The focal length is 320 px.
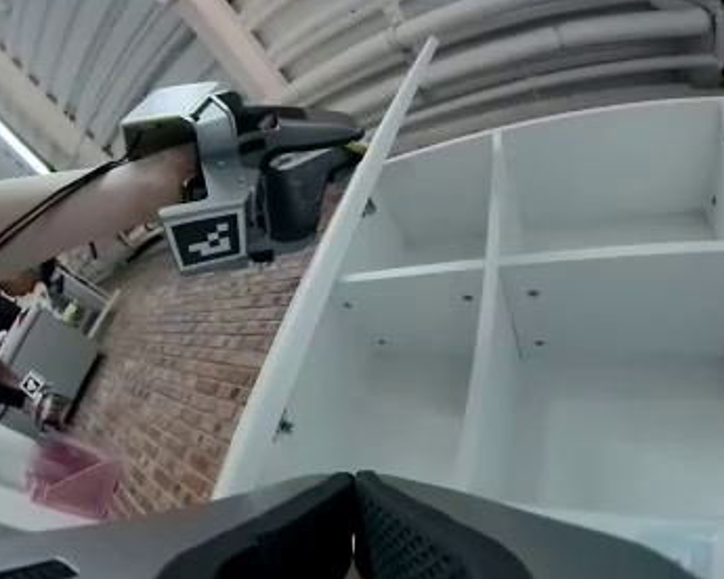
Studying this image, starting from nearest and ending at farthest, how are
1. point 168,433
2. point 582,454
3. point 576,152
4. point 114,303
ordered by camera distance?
1. point 582,454
2. point 576,152
3. point 168,433
4. point 114,303

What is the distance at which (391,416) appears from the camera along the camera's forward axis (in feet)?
1.887

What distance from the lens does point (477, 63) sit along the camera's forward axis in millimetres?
938

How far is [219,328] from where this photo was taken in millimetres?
1310

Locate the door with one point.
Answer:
(305,298)

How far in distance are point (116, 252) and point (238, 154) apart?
4612mm

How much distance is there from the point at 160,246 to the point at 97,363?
1492 mm

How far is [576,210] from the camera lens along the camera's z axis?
58.8 centimetres

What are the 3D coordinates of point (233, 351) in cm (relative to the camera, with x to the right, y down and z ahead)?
(-49.0, 23.4, 114.0)

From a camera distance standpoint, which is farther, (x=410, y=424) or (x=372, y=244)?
(x=372, y=244)

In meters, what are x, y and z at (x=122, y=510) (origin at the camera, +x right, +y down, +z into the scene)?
(-0.981, 0.896, 0.923)

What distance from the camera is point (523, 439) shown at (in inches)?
17.87

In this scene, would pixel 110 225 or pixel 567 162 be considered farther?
pixel 567 162

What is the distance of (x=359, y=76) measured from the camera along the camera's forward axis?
116.3 cm

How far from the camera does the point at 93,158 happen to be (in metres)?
2.538

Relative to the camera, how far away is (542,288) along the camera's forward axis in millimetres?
364

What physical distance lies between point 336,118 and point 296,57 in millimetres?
1707

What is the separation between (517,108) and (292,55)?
46.91 inches
